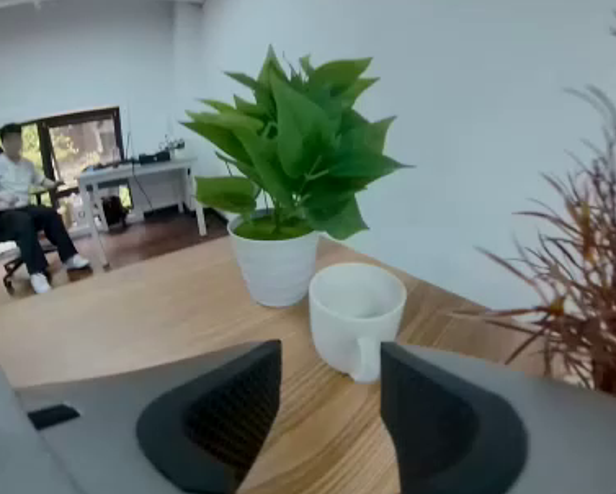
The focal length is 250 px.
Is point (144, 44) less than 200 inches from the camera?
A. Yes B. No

A

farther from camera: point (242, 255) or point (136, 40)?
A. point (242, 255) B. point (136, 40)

B

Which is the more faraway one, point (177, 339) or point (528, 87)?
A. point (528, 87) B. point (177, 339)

A

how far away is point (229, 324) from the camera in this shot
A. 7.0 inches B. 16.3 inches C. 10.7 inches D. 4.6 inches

C

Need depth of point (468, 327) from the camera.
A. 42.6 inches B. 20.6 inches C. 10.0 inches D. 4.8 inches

C

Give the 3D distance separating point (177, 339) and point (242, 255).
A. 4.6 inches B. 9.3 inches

A

